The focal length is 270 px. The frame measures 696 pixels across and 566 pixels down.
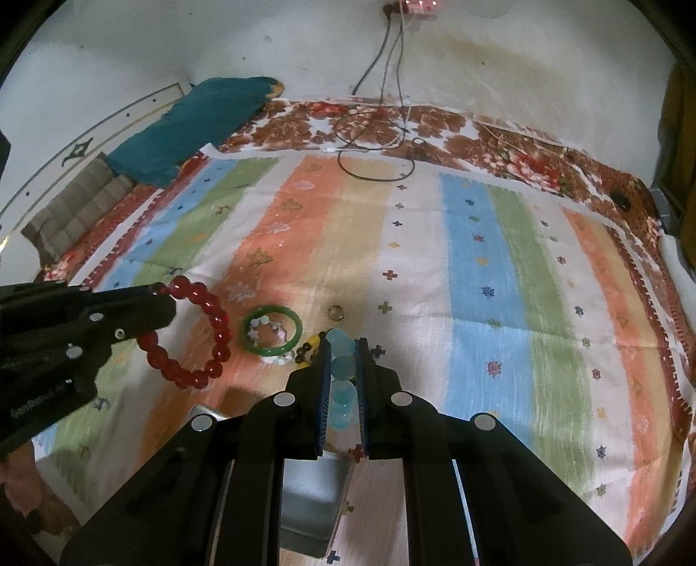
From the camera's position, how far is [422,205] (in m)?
0.468

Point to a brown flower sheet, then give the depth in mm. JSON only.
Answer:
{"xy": [500, 144], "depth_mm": 633}

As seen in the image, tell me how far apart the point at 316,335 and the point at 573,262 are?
0.498 meters

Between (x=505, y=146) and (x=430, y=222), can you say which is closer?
(x=430, y=222)

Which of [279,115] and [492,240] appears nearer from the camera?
[492,240]

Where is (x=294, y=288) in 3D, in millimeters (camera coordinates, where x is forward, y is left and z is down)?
(347, 69, 5)

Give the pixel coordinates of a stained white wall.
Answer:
(500,57)

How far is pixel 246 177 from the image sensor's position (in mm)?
544

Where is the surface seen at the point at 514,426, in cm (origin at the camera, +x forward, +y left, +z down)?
(22.2, -18.5, 15.6)

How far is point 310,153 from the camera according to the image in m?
0.605

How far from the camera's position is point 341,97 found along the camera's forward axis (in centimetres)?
78.4

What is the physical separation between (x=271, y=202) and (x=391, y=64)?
674 mm

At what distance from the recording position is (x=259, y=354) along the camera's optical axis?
0.942 feet

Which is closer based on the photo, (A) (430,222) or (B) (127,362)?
(B) (127,362)

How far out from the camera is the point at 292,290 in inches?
13.63

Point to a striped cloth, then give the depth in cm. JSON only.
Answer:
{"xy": [479, 244], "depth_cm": 40.3}

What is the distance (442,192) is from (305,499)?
54.8cm

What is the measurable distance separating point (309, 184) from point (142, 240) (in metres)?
0.372

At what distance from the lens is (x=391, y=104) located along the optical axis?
2.458 ft

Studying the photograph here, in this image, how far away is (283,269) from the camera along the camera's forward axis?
0.368 metres

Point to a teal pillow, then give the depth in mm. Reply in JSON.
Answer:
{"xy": [196, 126], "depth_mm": 616}
